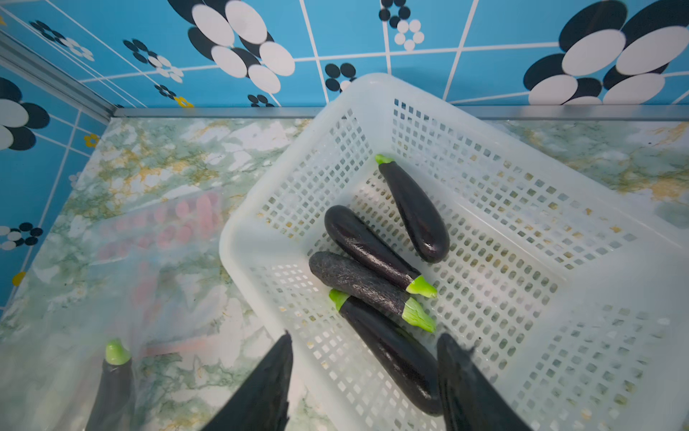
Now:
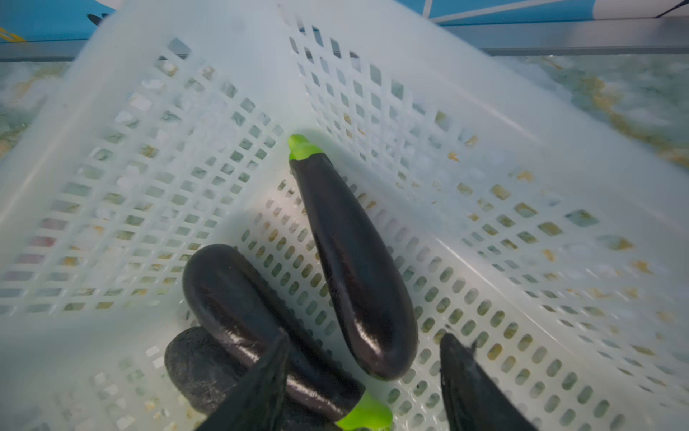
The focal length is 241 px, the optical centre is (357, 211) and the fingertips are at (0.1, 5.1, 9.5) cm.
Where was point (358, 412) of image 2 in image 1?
[419, 282]
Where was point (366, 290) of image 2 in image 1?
[423, 221]
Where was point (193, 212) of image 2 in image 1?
[328, 188]
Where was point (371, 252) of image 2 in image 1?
[425, 205]
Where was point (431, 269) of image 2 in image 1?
[454, 219]
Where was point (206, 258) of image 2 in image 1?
[335, 209]
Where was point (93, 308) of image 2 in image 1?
[281, 230]
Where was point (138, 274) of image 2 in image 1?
[300, 217]
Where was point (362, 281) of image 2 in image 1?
[421, 217]
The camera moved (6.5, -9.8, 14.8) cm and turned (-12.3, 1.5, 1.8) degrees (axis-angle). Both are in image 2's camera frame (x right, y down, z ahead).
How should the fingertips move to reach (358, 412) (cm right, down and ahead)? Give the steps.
In image 1: (419, 282)
Lens distortion: small
Without the rotation = (419, 282) rotated by (12.3, -1.5, -1.8) degrees = (411, 226)
Shift in y = 226 - 412 = -186 px
Pixels from centre = 226 - 211 = 15 px
Depth = (focal length * move down - pixels from centre * move ahead) / shift = (241 * (-9.8) - 15 * 14.8) / (-186) = (-2361.8 - 222) / (-186) = -2583.8 / (-186) = 13.9 cm
Right of the camera ≈ 0.0 cm
Down from the camera ≈ 10.9 cm
From the fingertips = (right, down, depth) - fingertips = (0.0, 10.9, 13.9) - (0.1, 5.1, 9.5) = (-0.1, 5.8, 4.4) cm
Would the fingertips close on that exact spot? no
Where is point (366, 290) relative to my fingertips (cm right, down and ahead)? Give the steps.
In image 1: (423, 221)
Lens distortion: small
Without the rotation = (423, 221) rotated by (12.3, -1.5, -1.8) degrees = (417, 167)
Shift in y = 167 - 290 = -123 px
Pixels from centre = 167 - 211 = -44 px
Depth = (focal length * move down - pixels from centre * move ahead) / shift = (241 * (-9.8) - (-44) * 14.8) / (-123) = (-2361.8 - (-651.2)) / (-123) = -1710.6 / (-123) = 13.9 cm
Right of the camera ≈ 0.5 cm
Down from the camera ≈ 4.3 cm
From the fingertips = (right, down, depth) - fingertips = (0.5, 4.3, 13.9) - (0.1, 5.1, 9.5) = (0.4, -0.8, 4.4) cm
Would the fingertips close on that exact spot? no
